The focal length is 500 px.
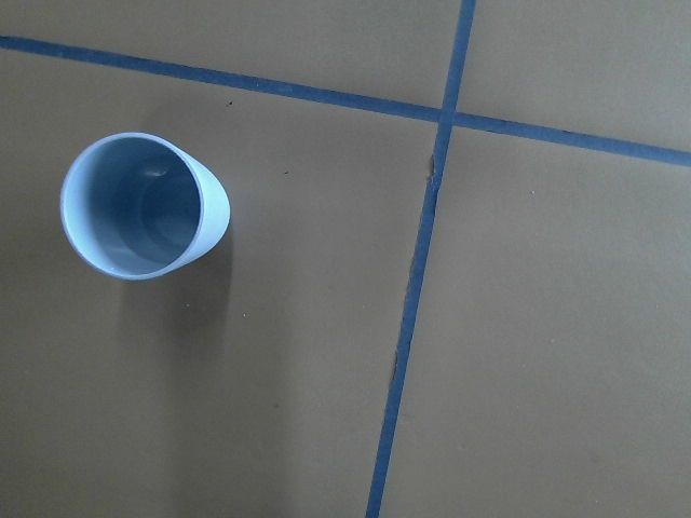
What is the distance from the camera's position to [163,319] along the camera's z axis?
0.376 metres

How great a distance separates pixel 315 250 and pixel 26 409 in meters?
0.253

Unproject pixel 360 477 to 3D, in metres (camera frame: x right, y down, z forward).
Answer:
(0.010, 0.169, 0.382)

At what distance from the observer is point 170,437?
1.250ft

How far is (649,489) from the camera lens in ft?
1.251

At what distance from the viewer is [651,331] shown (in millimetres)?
373

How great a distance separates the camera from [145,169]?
333 millimetres

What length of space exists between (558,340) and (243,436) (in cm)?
24.9

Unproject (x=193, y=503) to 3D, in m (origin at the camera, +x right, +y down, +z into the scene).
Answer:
(-0.118, 0.190, 0.384)

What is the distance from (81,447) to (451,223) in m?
0.329

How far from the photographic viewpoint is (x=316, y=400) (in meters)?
0.379

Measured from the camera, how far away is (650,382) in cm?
37.6

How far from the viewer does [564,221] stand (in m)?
0.369

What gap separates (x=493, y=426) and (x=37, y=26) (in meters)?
0.451

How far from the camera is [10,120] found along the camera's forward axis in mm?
368

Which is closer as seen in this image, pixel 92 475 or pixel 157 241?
pixel 157 241

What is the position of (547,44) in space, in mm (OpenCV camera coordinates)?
(146, -154, 361)

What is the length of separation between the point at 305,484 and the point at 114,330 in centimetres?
18.6

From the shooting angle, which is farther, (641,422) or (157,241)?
(641,422)

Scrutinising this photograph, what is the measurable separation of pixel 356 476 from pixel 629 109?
0.340 meters
